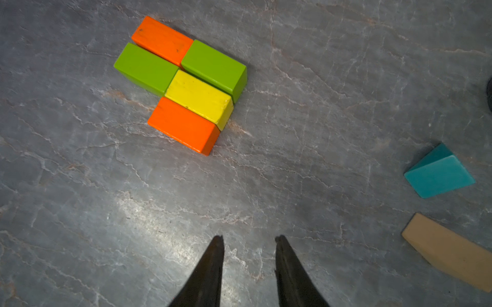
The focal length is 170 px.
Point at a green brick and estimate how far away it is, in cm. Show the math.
Pixel: (205, 63)
Opposite edges: (208, 82), (225, 55)
Apparent size = √((225 - 208)² + (82 - 55)²) = 32 px
Physical size ≈ 3.2 cm
Depth = focal length × physical size / apparent size = 170 × 3.2 / 32 = 17.0 cm
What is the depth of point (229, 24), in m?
0.216
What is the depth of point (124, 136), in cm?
19.3
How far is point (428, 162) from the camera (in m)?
0.173
